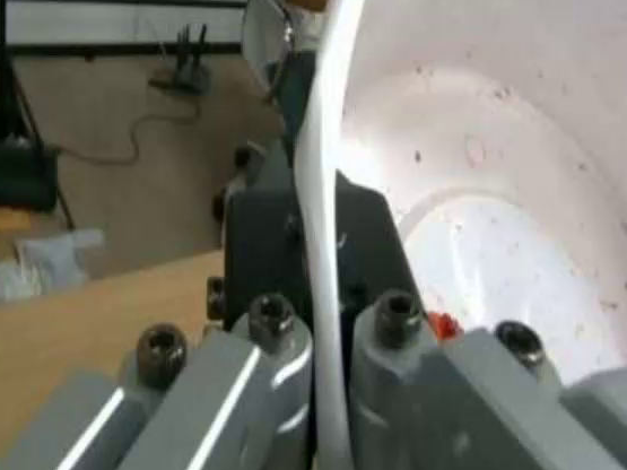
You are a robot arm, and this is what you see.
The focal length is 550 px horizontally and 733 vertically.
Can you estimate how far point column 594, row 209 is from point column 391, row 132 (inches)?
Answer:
3.5 in
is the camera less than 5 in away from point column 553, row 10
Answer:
No
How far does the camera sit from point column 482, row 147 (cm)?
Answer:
22.6 cm
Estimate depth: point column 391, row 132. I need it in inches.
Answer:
8.4 in
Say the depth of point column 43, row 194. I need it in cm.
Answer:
177.8 cm
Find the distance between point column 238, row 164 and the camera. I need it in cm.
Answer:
246.3 cm
